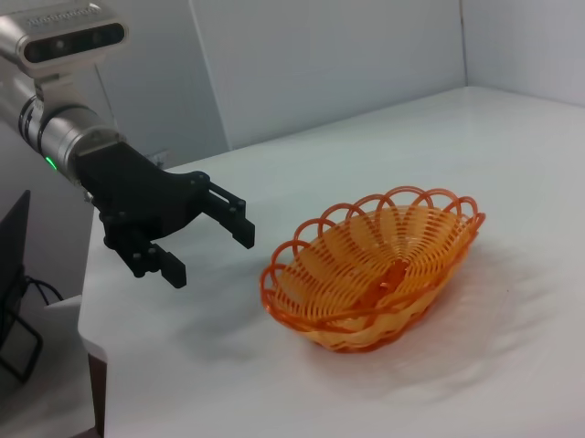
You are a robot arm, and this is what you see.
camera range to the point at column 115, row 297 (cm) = 47
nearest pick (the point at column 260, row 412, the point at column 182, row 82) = point at column 260, row 412
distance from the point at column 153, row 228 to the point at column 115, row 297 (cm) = 12
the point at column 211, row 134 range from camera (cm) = 118
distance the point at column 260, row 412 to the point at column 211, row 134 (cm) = 94
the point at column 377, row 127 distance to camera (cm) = 79
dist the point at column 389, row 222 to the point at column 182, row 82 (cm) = 82
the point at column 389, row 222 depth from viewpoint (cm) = 42
